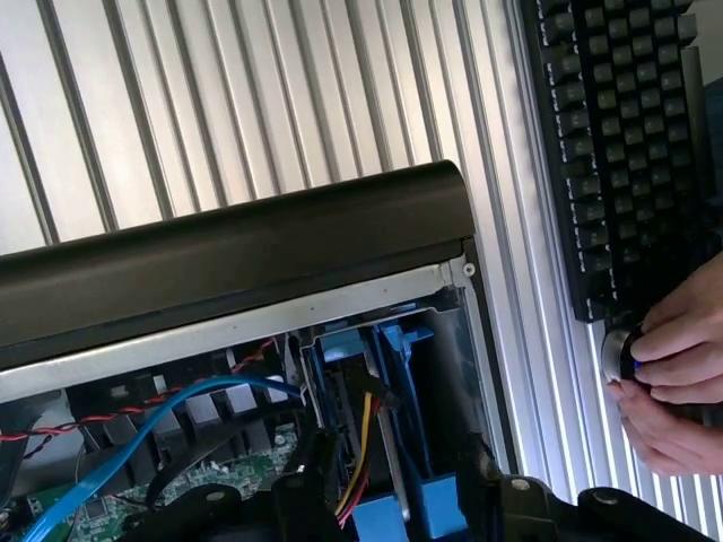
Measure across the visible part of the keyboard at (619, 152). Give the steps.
Physical size ≈ 12.1 cm
Edge pixels: (548, 164), (708, 139)
Size in pixels = √((708 − 548)² + (164 − 139)²) = 162 px
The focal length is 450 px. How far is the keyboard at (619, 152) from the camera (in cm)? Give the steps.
Depth = focal length × physical size ÷ size in pixels = 450 × 12.1 ÷ 162 = 33.6 cm
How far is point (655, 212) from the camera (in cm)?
33.4
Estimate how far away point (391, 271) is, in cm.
16.5
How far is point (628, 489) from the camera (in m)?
0.396
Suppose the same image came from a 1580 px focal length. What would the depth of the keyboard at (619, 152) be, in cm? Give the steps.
Depth = focal length × physical size ÷ size in pixels = 1580 × 12.1 ÷ 162 = 118.0 cm
